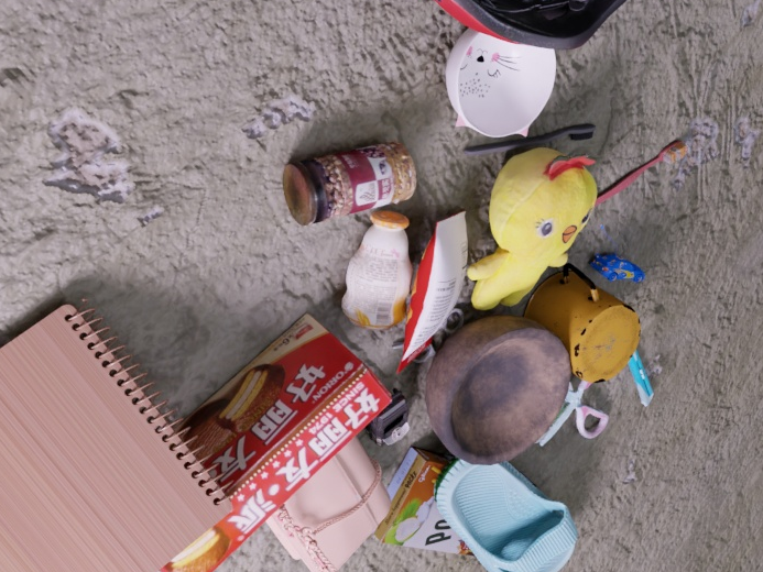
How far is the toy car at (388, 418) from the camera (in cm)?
102.2
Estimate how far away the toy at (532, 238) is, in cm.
103.3
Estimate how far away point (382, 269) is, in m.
0.92
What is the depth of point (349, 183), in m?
0.87
